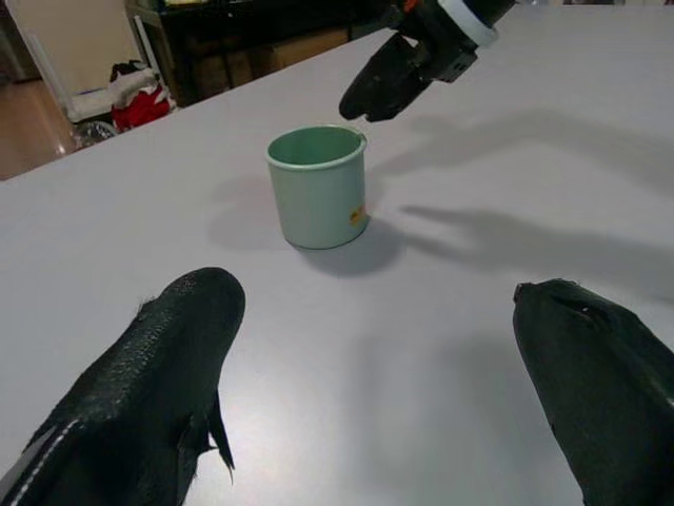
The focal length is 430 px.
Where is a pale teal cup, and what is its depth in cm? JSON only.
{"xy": [319, 197], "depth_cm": 31.1}
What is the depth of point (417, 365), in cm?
25.7
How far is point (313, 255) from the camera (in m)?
0.341
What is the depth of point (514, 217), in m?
0.361
